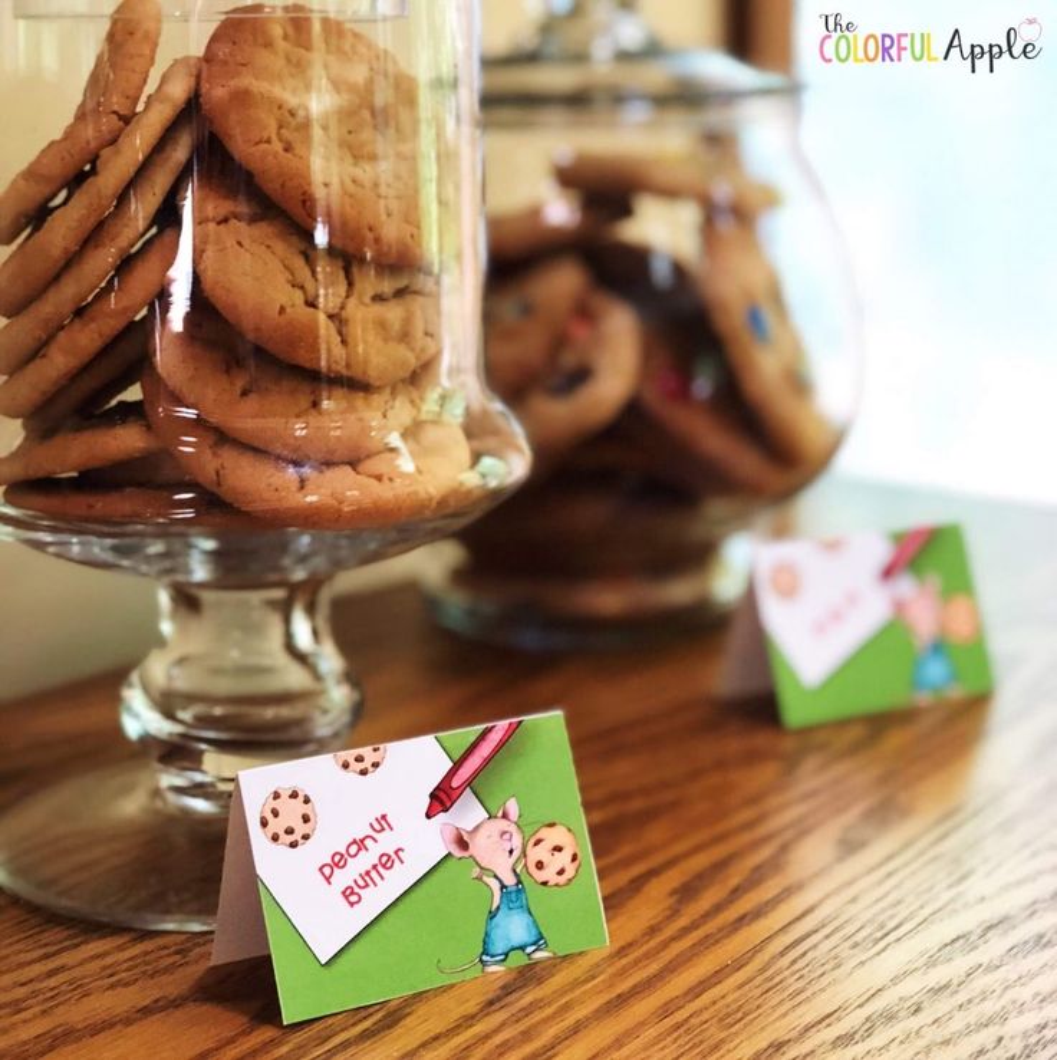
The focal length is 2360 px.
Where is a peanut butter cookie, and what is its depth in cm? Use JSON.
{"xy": [313, 483], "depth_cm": 64.4}
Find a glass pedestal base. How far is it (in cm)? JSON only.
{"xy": [588, 603], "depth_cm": 96.1}
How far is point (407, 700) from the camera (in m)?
0.882
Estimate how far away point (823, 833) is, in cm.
75.3
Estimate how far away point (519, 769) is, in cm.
65.7
